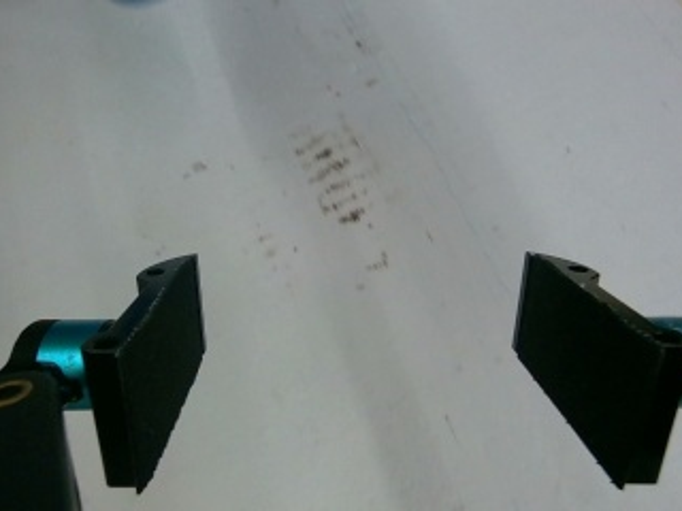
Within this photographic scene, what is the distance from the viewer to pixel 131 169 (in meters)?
0.292

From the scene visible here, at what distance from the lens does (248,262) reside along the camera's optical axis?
10.87 inches

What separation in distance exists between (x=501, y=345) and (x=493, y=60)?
0.188 metres

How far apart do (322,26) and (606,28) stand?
19.1cm

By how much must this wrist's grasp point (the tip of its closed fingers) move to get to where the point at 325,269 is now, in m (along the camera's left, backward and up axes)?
(0.011, -0.163, -0.002)

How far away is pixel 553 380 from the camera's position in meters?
0.094

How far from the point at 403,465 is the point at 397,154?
18.2 cm

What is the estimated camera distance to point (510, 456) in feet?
0.820

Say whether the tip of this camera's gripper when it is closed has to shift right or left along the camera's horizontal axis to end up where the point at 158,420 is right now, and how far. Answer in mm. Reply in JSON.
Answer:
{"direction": "left", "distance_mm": 32}

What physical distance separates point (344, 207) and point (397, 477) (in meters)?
0.155

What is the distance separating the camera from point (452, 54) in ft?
1.036

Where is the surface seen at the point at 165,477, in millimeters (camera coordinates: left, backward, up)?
(95, -243, -120)

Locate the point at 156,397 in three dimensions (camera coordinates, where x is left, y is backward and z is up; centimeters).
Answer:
(3.1, -7.6, -2.4)

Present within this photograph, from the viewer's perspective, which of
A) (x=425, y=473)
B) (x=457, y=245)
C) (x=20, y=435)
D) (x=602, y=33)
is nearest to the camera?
(x=20, y=435)

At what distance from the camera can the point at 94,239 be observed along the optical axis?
27.9 cm

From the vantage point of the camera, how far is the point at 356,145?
29.7 cm

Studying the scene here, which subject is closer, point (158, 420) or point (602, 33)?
point (158, 420)

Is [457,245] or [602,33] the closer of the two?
[457,245]

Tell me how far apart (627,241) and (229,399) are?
0.249 m

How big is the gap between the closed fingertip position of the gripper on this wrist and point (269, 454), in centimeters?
17.3

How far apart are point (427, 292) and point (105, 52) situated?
276 mm

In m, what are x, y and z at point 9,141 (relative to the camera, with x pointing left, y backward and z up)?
(0.224, -0.297, 0.077)

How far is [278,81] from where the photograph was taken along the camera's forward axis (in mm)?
309

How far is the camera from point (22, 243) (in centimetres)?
27.8

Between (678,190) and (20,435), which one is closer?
(20,435)

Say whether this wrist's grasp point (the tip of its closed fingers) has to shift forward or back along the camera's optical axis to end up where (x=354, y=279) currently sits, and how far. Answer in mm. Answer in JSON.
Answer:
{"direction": "forward", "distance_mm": 161}

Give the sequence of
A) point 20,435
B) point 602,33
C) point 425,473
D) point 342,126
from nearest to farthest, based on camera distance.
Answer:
1. point 20,435
2. point 425,473
3. point 342,126
4. point 602,33
